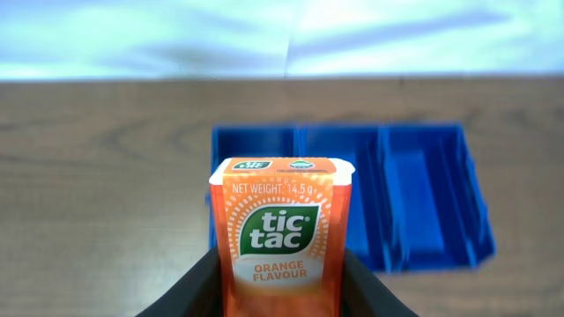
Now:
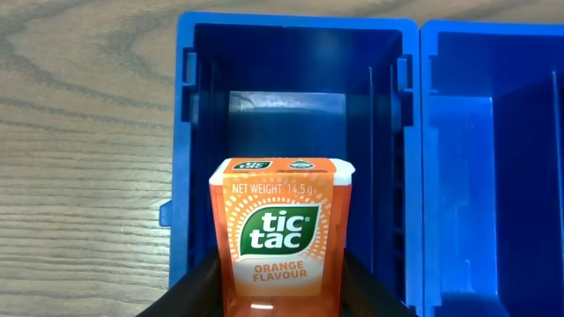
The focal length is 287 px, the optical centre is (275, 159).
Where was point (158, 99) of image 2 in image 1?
[191, 165]
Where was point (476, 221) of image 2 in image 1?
[355, 219]
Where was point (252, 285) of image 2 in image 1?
moved
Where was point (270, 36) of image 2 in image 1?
[247, 136]
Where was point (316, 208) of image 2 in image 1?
moved
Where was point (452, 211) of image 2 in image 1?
hidden
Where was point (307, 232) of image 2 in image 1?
moved
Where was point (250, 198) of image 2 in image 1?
moved
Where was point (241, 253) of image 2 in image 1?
moved
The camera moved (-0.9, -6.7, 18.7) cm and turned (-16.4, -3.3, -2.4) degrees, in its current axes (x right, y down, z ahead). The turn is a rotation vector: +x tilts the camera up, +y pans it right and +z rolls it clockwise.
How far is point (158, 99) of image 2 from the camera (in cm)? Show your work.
In image 1: (191, 165)
Lens distortion: small
With the camera's turn undone = (191, 165) rotated by (16.4, 3.3, 2.4) degrees = (208, 78)
Disparity in x = 208 - 158 = 50 px
Pixels from centre = 208 - 275 = -67 px
Depth = (focal length * move right - pixels from centre * move ahead) / disparity = (287 * (-0.9) - (-67) * 18.7) / 50 = (-258.3 - (-1252.9)) / 50 = 994.6 / 50 = 19.9 cm
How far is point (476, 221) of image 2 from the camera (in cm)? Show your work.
In image 1: (355, 219)
Lens distortion: small
With the camera's turn undone = (355, 219) rotated by (16.4, 3.3, 2.4) degrees = (371, 140)
Disparity in x = 371 - 476 = -105 px
Pixels from centre = 371 - 275 = 96 px
Depth = (focal length * move right - pixels from centre * move ahead) / disparity = (287 * (-0.9) - 96 * 18.7) / (-105) = (-258.3 - 1795.2) / (-105) = -2053.5 / (-105) = 19.6 cm
